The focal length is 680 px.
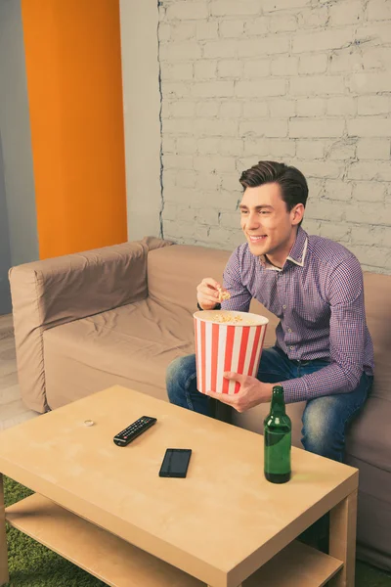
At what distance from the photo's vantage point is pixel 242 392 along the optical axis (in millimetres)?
1653

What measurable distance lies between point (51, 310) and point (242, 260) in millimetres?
1051

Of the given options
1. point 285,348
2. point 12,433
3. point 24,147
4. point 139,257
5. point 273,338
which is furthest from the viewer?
point 24,147

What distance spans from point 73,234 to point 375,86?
84.7 inches

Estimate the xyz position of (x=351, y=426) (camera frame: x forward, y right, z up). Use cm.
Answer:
(188, 43, -37)

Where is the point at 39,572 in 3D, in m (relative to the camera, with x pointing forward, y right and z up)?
(1.82, -0.42, -0.75)

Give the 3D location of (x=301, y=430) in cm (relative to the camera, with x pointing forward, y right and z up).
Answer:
(190, 30, -38)

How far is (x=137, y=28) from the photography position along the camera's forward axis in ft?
10.9

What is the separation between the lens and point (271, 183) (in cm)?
188

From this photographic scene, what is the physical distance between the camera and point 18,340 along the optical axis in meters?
2.90

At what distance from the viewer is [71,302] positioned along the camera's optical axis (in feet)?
9.50

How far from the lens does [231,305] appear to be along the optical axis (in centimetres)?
212

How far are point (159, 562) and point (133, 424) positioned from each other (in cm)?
35

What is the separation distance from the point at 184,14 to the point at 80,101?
1072 mm

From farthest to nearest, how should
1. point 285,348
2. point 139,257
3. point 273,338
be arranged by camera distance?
point 139,257
point 273,338
point 285,348

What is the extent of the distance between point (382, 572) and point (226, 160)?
1.89 m

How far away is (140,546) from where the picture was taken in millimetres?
1359

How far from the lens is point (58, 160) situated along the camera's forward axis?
4.07 metres

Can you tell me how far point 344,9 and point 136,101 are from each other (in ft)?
3.97

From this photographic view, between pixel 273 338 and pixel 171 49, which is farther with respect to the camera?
pixel 171 49

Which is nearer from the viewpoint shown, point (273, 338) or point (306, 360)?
point (306, 360)

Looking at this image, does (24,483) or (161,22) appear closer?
(24,483)

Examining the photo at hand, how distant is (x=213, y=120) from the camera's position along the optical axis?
3.10 metres
